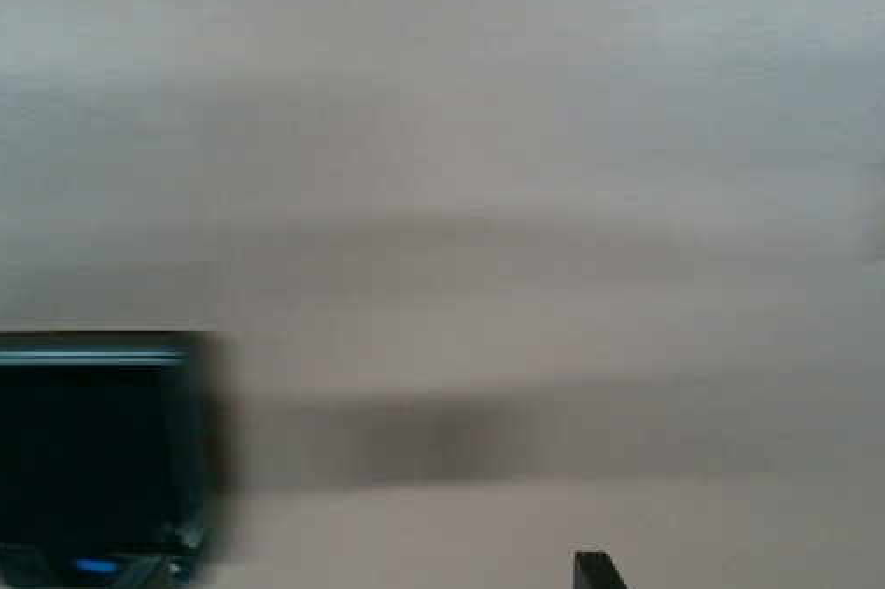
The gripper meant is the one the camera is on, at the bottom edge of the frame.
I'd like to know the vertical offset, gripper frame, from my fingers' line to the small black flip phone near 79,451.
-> 1.7 cm up
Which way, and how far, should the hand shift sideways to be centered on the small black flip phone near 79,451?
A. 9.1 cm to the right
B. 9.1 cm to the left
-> B
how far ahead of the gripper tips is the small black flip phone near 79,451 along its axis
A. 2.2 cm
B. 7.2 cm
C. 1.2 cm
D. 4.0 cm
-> D
